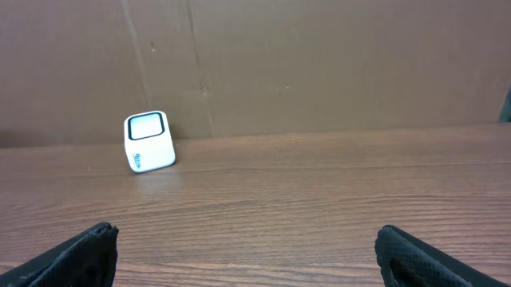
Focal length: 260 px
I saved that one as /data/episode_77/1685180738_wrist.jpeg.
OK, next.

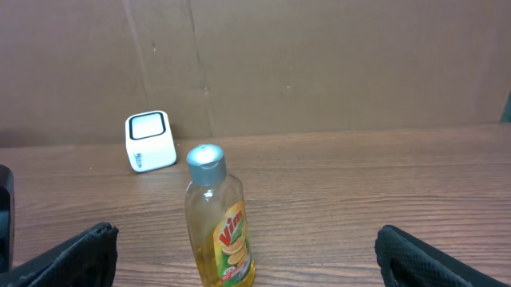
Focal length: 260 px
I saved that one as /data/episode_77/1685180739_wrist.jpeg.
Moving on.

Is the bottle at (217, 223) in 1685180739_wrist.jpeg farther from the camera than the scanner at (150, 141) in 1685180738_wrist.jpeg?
nope

